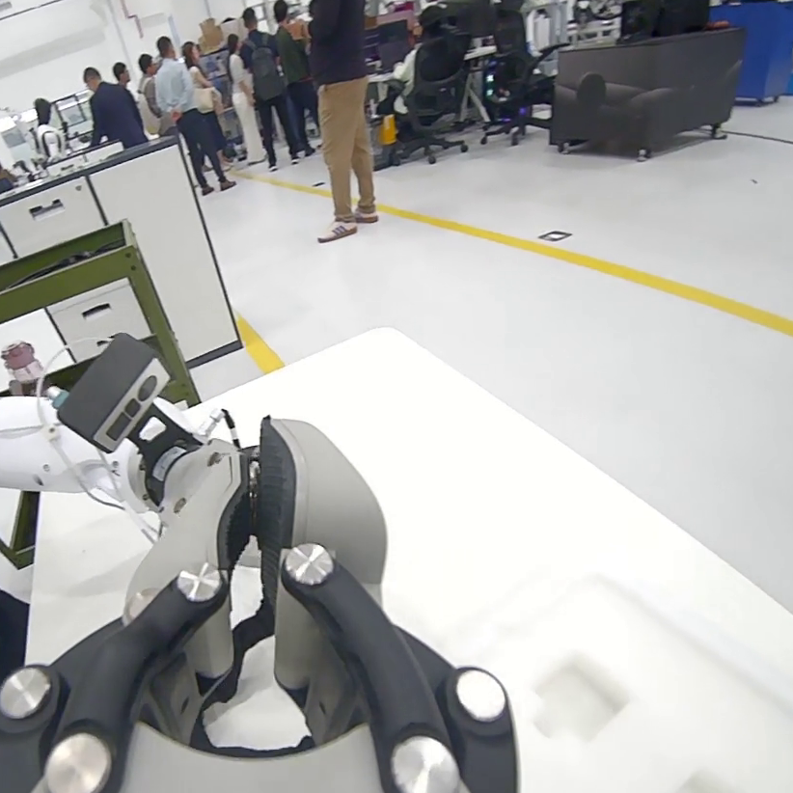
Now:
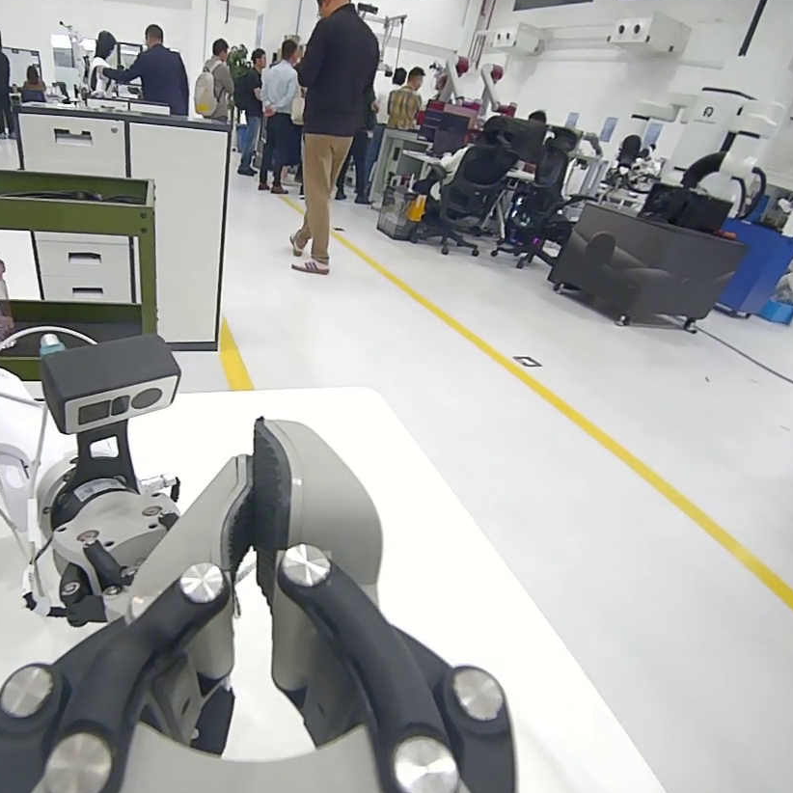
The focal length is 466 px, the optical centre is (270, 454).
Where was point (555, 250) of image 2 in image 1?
[546, 111]
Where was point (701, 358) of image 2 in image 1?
[741, 161]
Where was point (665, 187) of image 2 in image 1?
[633, 3]
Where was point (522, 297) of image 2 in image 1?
[528, 173]
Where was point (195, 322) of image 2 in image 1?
[214, 329]
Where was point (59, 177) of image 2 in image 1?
[48, 252]
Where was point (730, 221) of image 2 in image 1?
[716, 9]
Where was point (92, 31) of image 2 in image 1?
[27, 103]
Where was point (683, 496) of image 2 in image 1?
[765, 313]
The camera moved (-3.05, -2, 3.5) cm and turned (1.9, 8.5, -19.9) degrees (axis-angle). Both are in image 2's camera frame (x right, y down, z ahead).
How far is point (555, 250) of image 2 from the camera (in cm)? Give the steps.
Same point in image 1: (546, 111)
Lens distortion: too large to triangulate
Depth ≈ 453.5 cm
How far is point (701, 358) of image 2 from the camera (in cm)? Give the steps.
Same point in image 1: (741, 161)
Lens distortion: too large to triangulate
Depth ≈ 283.4 cm
